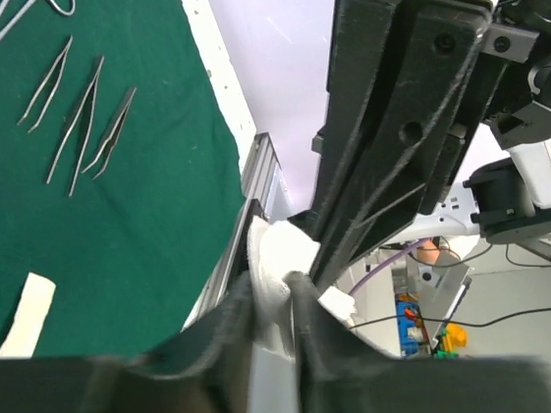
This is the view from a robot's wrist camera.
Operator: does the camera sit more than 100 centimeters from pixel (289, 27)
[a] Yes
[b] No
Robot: b
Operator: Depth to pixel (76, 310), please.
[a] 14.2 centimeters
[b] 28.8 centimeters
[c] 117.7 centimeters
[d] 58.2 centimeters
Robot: b
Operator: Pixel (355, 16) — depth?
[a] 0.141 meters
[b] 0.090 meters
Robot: a
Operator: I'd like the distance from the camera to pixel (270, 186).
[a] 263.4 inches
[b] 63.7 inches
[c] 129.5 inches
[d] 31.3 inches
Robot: d
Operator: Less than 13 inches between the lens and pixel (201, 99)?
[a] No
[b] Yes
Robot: a
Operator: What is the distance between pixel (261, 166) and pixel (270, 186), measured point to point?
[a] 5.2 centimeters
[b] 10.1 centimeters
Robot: a
